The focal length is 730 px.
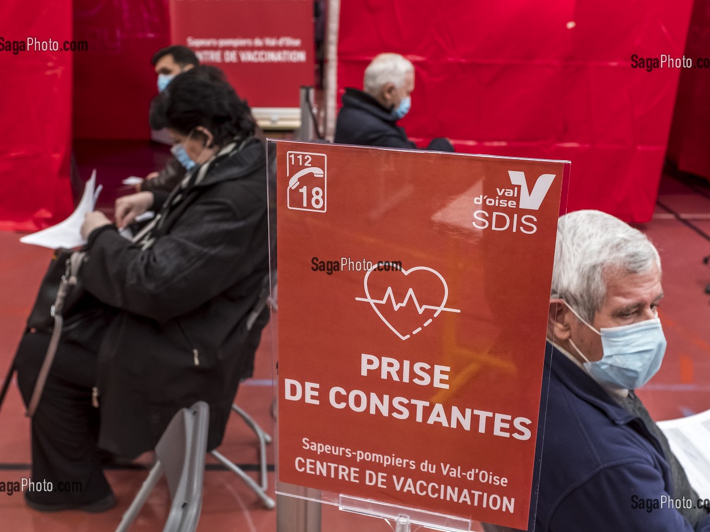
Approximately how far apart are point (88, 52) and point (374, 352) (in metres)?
6.95

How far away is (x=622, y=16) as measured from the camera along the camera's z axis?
499cm

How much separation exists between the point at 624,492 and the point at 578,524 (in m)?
0.09

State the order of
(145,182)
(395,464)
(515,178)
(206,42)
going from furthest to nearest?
(206,42) > (145,182) > (395,464) > (515,178)

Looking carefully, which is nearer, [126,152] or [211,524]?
[211,524]

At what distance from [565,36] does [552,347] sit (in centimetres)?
481

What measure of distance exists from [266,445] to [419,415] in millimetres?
2204

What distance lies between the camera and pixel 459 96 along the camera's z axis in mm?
5300

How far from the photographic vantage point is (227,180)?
2249 mm

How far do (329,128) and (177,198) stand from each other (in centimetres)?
300

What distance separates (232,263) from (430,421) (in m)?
1.47

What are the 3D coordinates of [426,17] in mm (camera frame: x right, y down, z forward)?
(495, -1715, 5062)

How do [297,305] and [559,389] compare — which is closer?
[297,305]

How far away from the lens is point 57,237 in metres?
2.40

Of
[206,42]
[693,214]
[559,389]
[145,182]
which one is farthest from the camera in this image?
[693,214]

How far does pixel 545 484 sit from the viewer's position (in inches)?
47.6

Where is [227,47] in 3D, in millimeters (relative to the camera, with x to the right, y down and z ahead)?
(-857, -1473, 4927)

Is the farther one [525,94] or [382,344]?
[525,94]

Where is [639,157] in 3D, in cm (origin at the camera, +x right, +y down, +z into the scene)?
(208, -79, 535)

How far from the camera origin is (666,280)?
464 centimetres

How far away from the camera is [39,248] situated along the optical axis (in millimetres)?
4734

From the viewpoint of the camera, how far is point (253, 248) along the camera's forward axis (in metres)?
2.28

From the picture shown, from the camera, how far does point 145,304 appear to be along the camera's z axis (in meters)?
2.17
